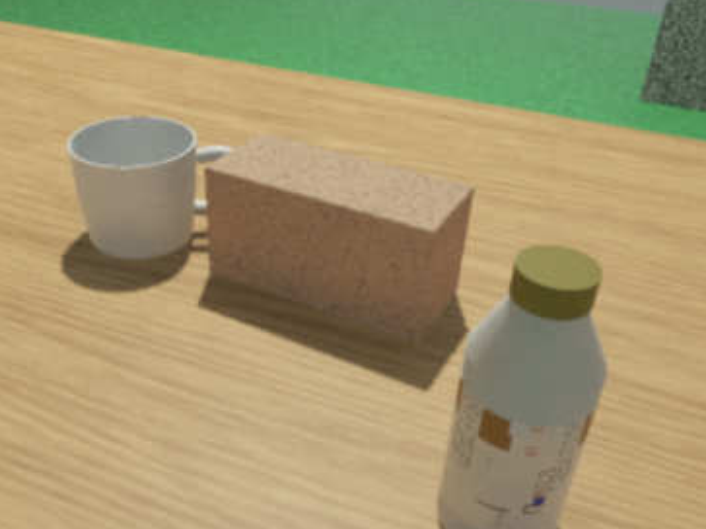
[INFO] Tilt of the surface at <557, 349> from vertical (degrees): 27
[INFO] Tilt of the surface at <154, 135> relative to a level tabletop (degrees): 88
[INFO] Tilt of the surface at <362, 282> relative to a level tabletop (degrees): 90
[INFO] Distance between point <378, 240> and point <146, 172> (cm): 15
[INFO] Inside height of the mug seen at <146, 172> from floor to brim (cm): 6
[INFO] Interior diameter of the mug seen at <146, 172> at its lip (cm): 8
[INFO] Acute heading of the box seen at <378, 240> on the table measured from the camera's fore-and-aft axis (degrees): 66
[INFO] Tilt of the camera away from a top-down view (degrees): 58
